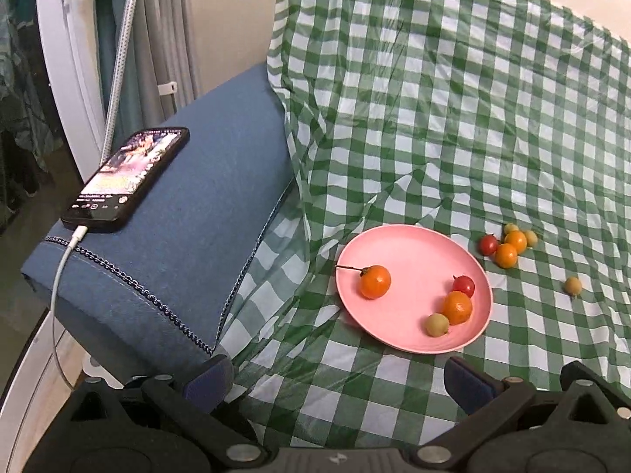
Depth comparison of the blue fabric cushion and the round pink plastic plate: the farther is the round pink plastic plate.
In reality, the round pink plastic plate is 20 cm wide.
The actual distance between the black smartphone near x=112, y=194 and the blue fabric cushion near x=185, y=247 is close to 9 cm.
